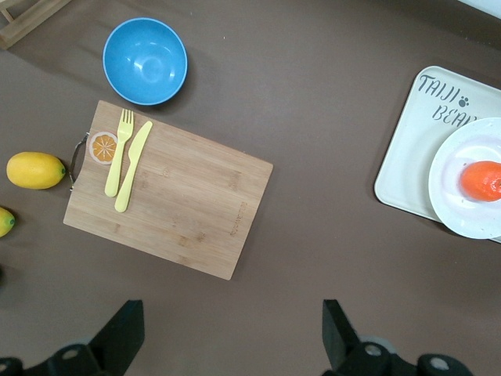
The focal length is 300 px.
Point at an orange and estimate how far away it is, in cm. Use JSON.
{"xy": [103, 141], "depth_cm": 53.8}
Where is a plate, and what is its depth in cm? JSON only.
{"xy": [475, 142], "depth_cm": 57.4}
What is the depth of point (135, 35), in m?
0.50
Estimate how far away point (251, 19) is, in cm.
53.4
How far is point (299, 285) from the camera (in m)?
0.60
